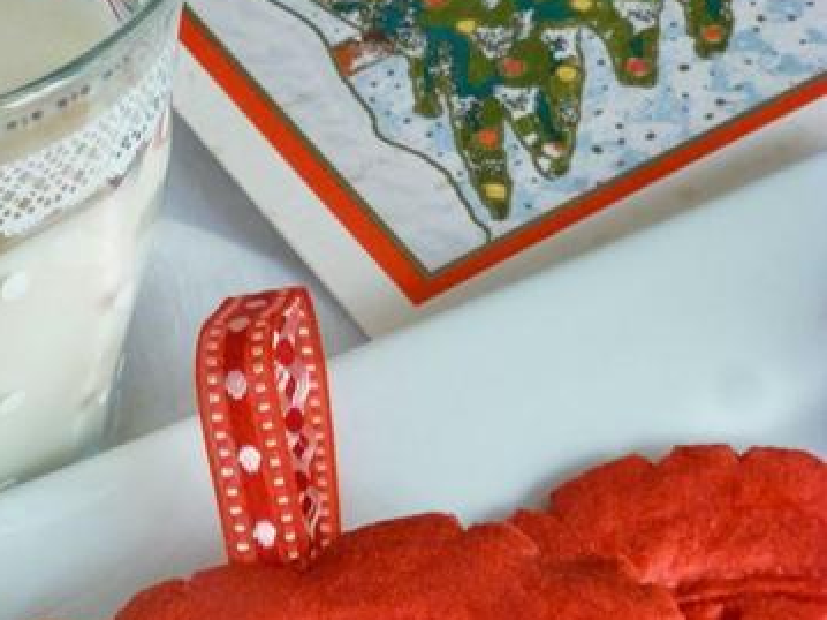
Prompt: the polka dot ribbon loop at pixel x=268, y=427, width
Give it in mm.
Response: Probably around 15 millimetres.

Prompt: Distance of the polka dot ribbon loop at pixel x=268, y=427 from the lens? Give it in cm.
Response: 34.2 centimetres or so.

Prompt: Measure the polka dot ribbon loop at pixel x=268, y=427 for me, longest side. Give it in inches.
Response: Somewhere around 1.3 inches.

